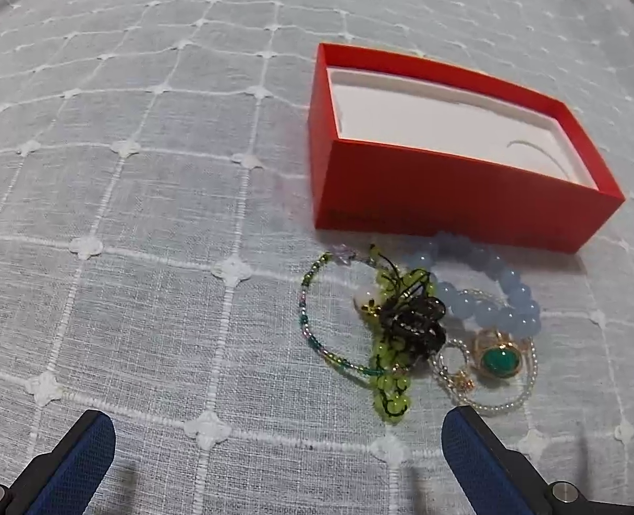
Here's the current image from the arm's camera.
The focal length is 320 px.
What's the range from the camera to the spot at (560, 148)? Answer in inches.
~8.2 in
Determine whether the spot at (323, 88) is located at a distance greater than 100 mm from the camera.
Yep
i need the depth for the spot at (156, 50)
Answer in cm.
~25.8 cm
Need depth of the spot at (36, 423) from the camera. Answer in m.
~0.108 m
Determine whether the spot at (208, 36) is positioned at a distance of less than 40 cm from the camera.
Yep
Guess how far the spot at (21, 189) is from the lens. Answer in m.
~0.167 m
